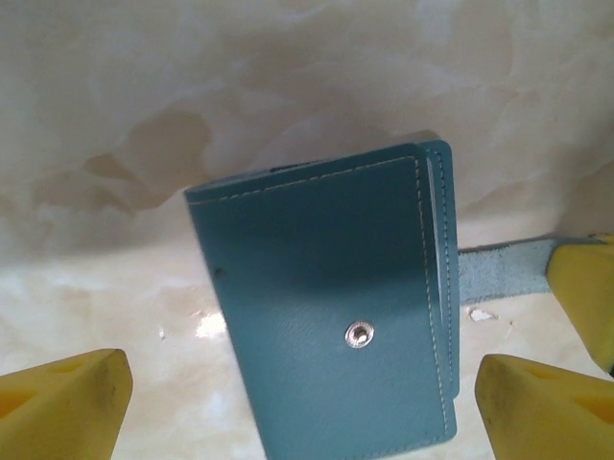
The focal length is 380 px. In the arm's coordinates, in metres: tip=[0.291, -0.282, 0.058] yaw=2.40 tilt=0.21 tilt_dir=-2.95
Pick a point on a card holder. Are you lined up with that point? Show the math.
Card holder: pixel (331, 259)
Going straight down, the gripper lands at: (295, 330)
Offset right in the image ≈ 0.009 m
Offset up in the image ≈ 0.022 m
Image right, in the arm's axes = (cos(yaw), sin(yaw)) = (cos(2.40), sin(2.40)) = (-0.737, 0.675)
Image up, in the arm's axes = (-sin(yaw), cos(yaw)) = (-0.675, -0.737)
Move = offset right * image right + offset up * image up = 0.009 * (-0.737, 0.675) + 0.022 * (-0.675, -0.737) = (-0.021, -0.010) m
Target = tip + move = (0.291, -0.282) + (-0.021, -0.010) = (0.270, -0.292) m
Distance to move = sqrt((-0.021)^2 + (-0.010)^2) = 0.023 m
Lined up (within 0.02 m)? 0.023 >= 0.02, so no
